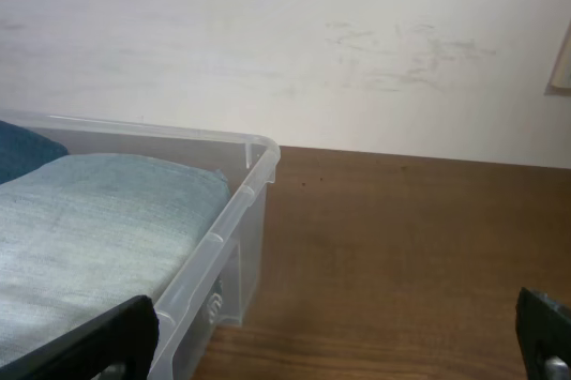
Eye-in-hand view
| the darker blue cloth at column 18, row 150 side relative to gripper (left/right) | left |
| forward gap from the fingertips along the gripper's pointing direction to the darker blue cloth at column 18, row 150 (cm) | 19 |
